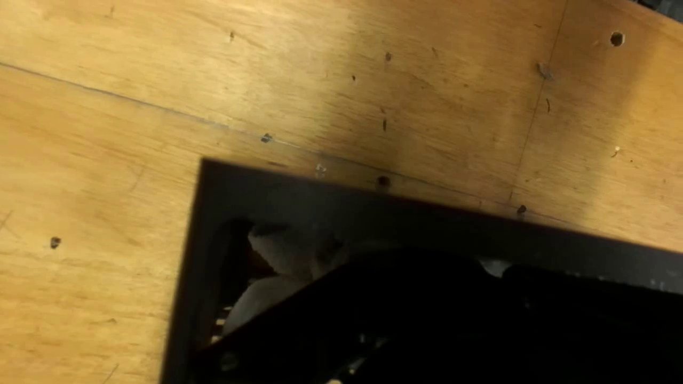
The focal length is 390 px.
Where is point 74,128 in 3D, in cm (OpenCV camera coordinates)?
(-12.9, -3.2, 18.8)

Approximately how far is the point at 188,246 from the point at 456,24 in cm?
19.1

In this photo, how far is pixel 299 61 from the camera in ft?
0.676

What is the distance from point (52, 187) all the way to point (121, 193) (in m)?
0.030

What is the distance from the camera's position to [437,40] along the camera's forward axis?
0.220 meters

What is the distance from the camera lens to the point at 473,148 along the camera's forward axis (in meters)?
0.231

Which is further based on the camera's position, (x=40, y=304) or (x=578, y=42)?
(x=578, y=42)

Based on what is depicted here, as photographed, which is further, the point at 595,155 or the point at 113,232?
the point at 595,155

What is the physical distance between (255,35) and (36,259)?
0.154m

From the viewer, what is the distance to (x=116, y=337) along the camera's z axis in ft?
0.659

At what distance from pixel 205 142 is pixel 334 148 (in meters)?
0.067

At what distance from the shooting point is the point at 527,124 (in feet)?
0.775

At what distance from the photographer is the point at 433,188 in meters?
0.228

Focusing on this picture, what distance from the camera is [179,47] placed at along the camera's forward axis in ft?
0.636

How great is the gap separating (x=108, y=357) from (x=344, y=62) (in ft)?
0.647

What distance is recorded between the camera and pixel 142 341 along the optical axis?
20.4 cm

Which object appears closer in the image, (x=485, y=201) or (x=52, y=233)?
(x=52, y=233)

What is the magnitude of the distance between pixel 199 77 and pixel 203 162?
4.3 centimetres

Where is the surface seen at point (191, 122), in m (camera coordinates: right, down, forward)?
(-0.077, -0.036, 0.198)

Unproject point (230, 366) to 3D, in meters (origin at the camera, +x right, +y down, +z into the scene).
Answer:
(-0.024, 0.037, 0.084)

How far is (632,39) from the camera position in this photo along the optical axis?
0.244 m
